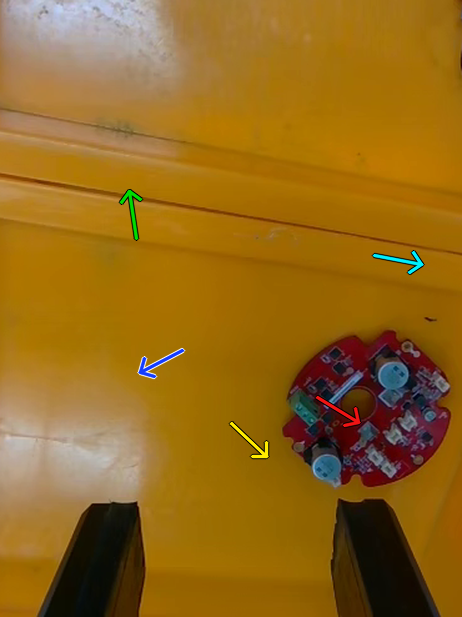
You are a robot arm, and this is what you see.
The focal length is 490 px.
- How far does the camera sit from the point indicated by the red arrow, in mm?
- approx. 280 millimetres
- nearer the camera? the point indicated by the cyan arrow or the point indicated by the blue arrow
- the point indicated by the cyan arrow
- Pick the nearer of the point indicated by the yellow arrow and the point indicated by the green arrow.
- the point indicated by the green arrow
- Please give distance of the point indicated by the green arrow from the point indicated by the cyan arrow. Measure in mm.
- approx. 115 millimetres
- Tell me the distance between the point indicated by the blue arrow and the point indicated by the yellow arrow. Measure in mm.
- approx. 91 millimetres
